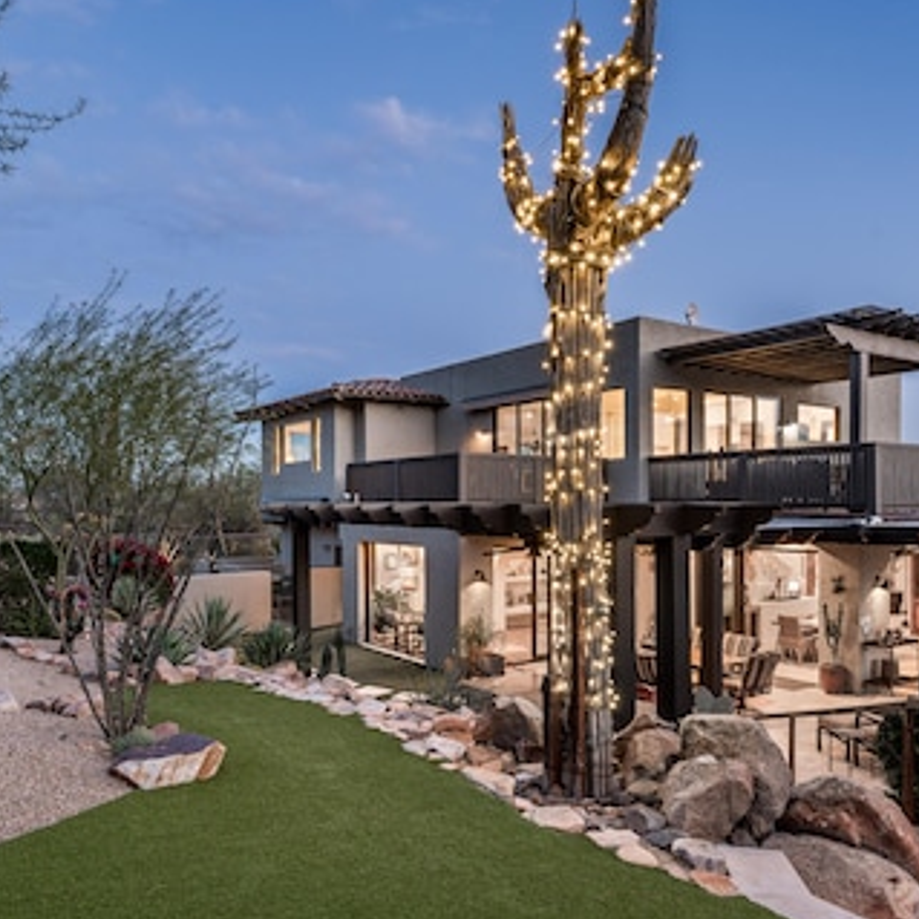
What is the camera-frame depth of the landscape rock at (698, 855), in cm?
556.6
